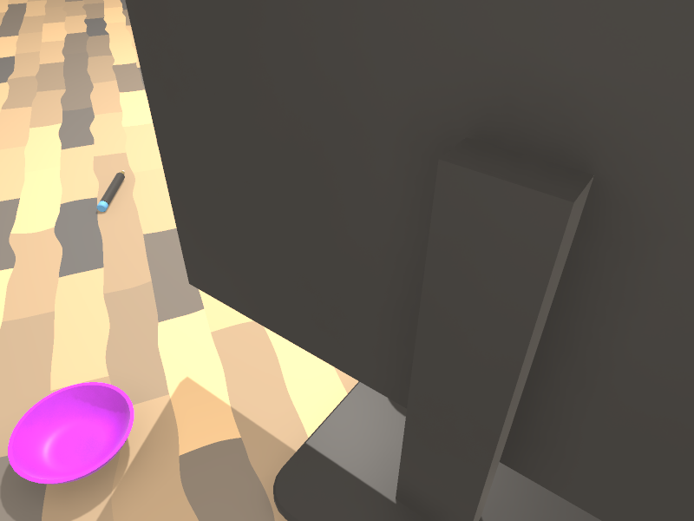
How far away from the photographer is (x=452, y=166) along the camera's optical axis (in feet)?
0.716

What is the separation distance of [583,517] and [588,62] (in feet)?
1.053

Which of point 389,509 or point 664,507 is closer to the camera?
point 664,507

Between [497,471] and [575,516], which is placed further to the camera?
[497,471]

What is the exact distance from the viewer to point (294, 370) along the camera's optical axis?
493 mm

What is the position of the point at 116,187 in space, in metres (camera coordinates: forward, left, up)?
(0.724, 0.307, 0.097)

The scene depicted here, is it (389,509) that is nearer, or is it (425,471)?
(425,471)

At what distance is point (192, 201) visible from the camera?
399 millimetres

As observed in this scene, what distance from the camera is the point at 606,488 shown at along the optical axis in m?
0.295

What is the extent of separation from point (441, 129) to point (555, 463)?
20.1 centimetres

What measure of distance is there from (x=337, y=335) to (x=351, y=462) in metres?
0.107

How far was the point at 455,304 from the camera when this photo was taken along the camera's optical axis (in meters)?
0.256

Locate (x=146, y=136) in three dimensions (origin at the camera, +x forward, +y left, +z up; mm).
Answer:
(862, 319, 196)

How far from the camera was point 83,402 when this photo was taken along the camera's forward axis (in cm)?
44.8

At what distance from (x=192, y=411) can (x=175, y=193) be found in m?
0.184

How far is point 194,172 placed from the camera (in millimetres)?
378

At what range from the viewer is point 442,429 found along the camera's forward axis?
312 mm
